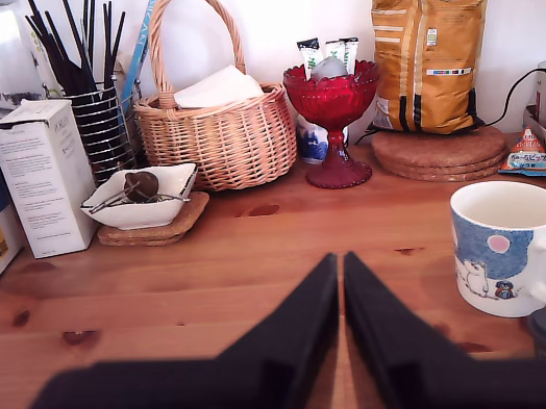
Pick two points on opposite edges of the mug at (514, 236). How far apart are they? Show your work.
Physical span ≈ 10.6 cm
Edges: (510, 182), (522, 315)
Span in the image = √((522 − 510)² + (315 − 182)²) = 134 px
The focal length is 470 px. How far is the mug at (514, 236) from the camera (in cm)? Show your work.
Depth = focal length × physical span ÷ span in the image = 470 × 10.6 ÷ 134 = 37.2 cm
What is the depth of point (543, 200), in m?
0.381
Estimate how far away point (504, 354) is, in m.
0.330
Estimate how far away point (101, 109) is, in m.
0.584
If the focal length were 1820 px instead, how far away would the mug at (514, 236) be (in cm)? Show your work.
Depth = focal length × physical span ÷ span in the image = 1820 × 10.6 ÷ 134 = 144.0 cm
